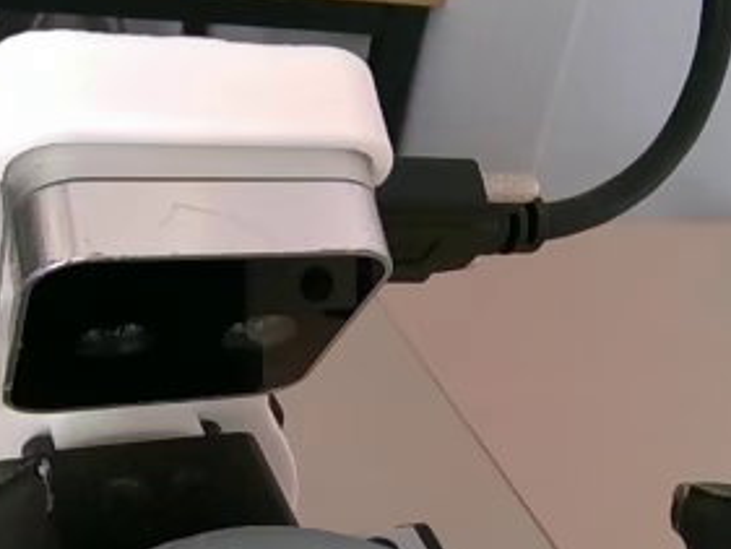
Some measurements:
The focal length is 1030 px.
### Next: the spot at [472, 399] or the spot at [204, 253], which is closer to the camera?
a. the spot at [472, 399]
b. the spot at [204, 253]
b

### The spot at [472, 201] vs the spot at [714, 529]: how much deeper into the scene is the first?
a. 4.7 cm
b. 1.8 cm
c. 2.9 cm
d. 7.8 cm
a

